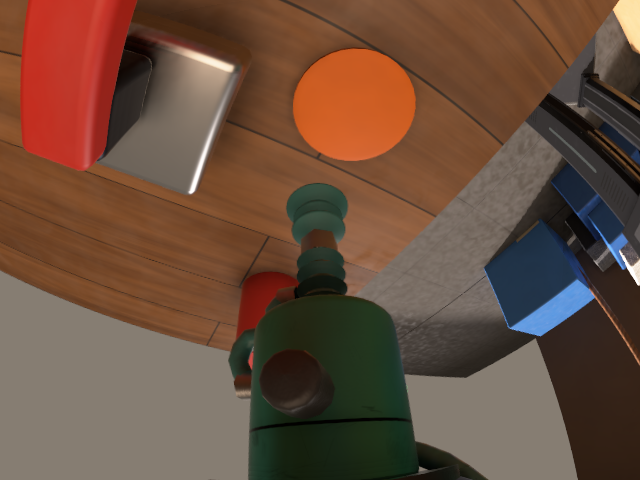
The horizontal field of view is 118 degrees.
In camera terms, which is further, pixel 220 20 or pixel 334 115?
pixel 334 115

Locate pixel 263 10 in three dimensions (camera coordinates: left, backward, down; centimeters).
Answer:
(4.4, -19.3, -17.9)

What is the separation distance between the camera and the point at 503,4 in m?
0.180

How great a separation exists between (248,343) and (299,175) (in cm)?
24.3

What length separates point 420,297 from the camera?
208.6 centimetres

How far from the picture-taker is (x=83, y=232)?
1.138 ft

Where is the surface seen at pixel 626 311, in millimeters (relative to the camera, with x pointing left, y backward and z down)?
(-2110, -1344, 492)

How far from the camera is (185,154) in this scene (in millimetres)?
200

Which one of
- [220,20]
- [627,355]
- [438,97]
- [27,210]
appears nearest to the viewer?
[220,20]

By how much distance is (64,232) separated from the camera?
344 mm

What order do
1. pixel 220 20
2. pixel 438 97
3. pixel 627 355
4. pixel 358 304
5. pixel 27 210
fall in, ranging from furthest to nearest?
pixel 627 355 > pixel 27 210 > pixel 438 97 > pixel 220 20 > pixel 358 304

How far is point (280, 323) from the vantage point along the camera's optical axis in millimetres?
70

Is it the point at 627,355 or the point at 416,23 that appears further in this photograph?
the point at 627,355

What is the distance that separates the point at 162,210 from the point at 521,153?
1.541 metres

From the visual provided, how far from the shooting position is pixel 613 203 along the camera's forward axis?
47.2cm

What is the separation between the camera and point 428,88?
0.806ft

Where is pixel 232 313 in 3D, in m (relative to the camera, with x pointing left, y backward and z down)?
(0.147, -0.496, 0.123)

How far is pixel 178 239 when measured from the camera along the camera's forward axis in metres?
0.367

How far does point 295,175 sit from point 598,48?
1.613 metres

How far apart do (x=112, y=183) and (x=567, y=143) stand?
0.950 meters

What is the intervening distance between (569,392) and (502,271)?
3.713 feet

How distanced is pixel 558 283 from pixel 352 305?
1.831 m
